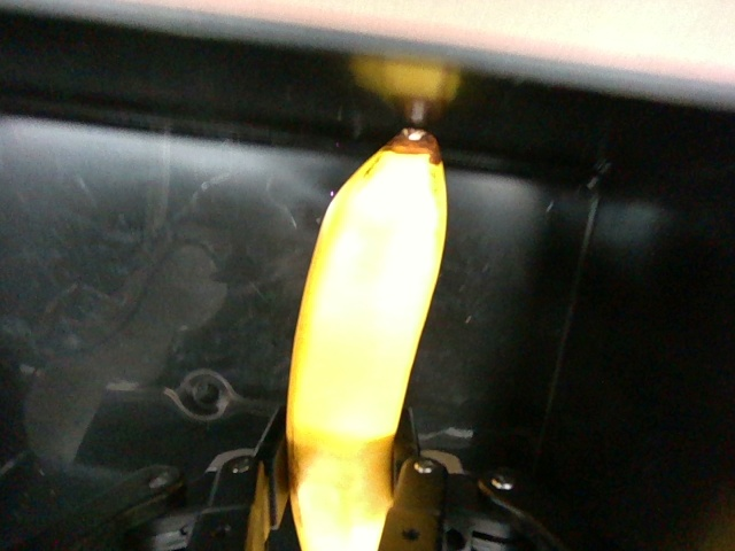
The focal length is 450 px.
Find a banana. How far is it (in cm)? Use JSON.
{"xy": [362, 346], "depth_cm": 11.9}
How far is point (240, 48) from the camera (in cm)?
9.1
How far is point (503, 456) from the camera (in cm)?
19.9
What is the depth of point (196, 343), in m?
0.186
